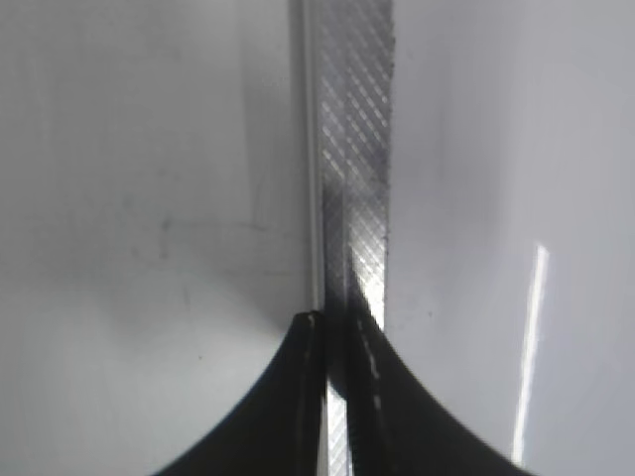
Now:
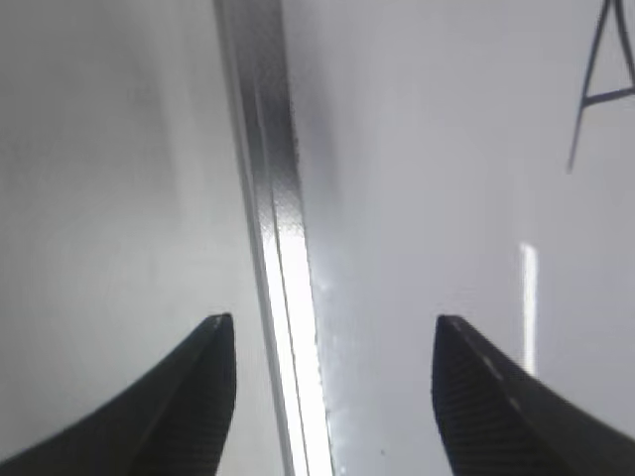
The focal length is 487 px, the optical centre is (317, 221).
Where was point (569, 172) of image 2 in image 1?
out of view
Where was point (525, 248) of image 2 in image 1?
out of view
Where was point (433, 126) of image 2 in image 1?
[605, 21]
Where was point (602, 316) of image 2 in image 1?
out of view
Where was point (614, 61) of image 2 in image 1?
out of view
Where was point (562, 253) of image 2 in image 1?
out of view
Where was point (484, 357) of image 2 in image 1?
on the gripper
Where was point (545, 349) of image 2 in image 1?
out of view
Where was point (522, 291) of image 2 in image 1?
out of view
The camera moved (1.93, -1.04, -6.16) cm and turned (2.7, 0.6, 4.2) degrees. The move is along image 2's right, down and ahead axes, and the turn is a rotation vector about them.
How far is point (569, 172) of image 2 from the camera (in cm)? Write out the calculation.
Same point in image 1: out of view, so can't triangulate
Depth by eye ≈ 19.6 cm
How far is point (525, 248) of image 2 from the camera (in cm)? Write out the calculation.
Same point in image 1: out of view, so can't triangulate
Depth by eye ≈ 20.1 cm
